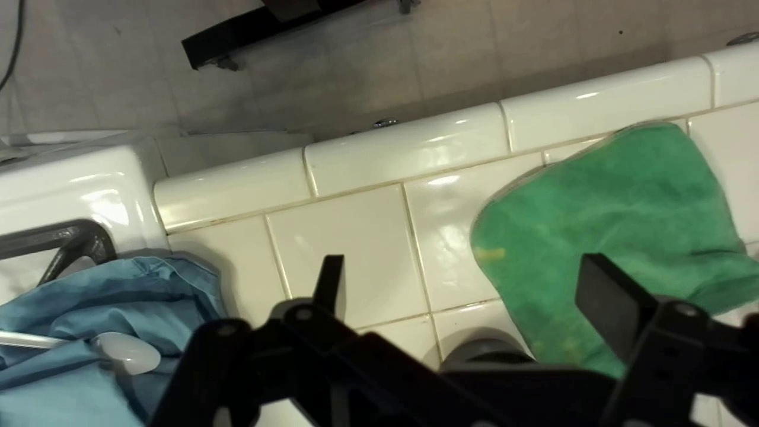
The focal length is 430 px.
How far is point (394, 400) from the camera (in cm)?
8.0
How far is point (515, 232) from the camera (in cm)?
34.6
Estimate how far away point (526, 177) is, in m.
0.341
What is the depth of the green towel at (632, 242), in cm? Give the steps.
True span ≈ 19.1 cm
Edge pixels: (509, 311), (722, 192)
Span in pixels = √((722 − 509)² + (311 − 192)²) = 244 px
Distance = focal length × true span / span in pixels = 430 × 19.1 / 244 = 33.7 cm
